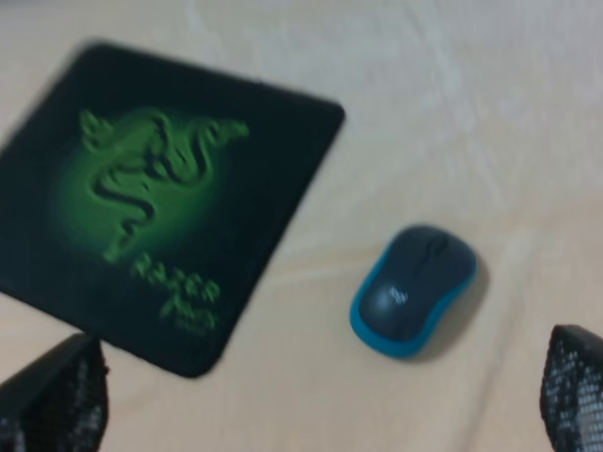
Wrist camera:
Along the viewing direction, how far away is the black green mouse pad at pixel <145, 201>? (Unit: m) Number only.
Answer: 0.461
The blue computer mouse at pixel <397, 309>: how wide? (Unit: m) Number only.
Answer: 0.053
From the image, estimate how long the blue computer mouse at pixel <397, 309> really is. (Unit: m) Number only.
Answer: 0.092
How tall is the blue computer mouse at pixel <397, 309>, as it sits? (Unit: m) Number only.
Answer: 0.039
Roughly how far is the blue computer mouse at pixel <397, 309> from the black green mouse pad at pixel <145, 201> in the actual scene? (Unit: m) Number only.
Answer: 0.228
